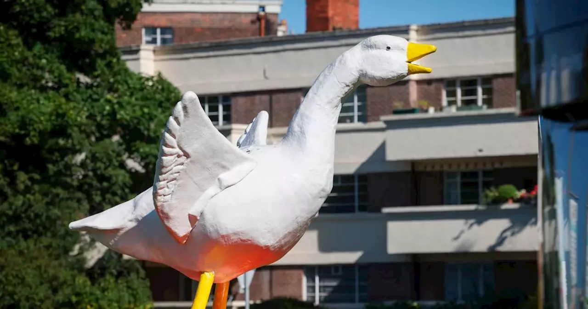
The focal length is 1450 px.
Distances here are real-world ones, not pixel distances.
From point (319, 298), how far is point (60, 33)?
10765mm

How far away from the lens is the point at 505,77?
33.6m

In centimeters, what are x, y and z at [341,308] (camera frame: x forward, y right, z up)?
(3459, 113, -366)

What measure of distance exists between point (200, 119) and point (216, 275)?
1.58 metres

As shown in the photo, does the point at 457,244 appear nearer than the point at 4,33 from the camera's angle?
No

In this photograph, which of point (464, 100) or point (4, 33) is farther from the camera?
point (464, 100)

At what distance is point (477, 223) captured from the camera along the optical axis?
3291 cm

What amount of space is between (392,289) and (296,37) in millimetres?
6628

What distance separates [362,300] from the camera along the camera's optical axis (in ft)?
116

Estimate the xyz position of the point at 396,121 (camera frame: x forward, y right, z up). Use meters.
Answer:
(33.84, 2.38, 0.77)

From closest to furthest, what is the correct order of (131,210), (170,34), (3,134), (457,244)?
1. (131,210)
2. (3,134)
3. (457,244)
4. (170,34)

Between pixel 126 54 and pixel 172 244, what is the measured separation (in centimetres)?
2603

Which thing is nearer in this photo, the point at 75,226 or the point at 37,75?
the point at 75,226

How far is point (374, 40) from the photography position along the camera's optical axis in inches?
482

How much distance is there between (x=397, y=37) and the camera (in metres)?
12.4

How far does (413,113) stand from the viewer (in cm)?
3394

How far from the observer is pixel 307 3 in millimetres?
40219

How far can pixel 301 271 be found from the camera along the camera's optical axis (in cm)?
3584

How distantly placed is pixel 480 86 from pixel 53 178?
10.8 m

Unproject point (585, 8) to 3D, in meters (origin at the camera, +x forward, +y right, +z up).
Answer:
(9.94, 1.99, 1.00)

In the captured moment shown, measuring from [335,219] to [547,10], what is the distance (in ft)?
82.3

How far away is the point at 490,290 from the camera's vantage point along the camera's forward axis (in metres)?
30.8

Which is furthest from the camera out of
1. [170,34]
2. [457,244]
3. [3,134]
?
[170,34]
